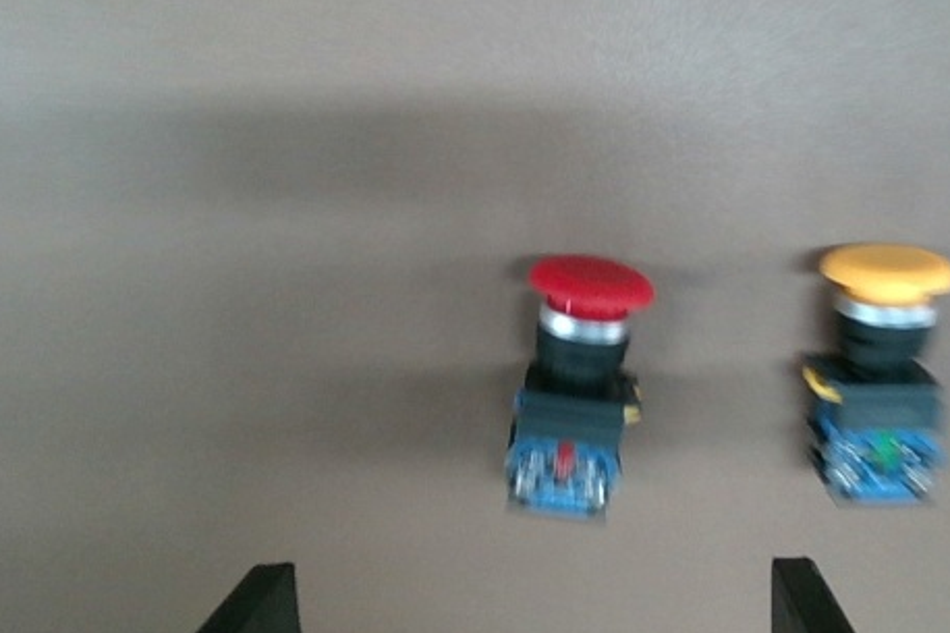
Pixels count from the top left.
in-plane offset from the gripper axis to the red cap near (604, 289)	right: 0.016 meters, then up: 0.049 meters
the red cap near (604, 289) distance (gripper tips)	0.091 meters
